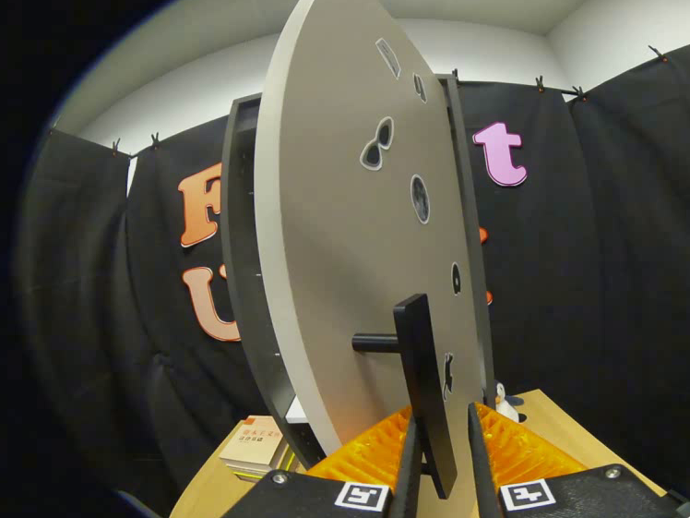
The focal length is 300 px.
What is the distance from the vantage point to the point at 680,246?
1.436 ft

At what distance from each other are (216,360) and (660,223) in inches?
60.87

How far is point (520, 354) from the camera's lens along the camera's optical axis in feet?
2.593

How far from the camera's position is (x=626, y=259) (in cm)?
64.1

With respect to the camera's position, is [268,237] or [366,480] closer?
[366,480]

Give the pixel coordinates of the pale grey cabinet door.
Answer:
[343, 242]

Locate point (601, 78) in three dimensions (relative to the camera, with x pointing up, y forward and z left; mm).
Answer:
(864, 637, -866)

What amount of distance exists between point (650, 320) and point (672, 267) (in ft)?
0.705

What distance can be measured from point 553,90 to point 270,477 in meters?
1.292

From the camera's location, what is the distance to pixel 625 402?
1.932 ft

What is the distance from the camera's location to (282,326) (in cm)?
11.1

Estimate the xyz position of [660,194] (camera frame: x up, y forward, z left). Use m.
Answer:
(0.252, 0.489, -0.857)

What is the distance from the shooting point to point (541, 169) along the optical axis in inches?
30.54

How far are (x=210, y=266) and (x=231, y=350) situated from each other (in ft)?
1.072

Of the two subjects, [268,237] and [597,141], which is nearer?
[268,237]

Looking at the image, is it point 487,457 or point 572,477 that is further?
point 487,457

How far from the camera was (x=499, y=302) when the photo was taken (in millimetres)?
804

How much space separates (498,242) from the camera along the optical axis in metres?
0.805
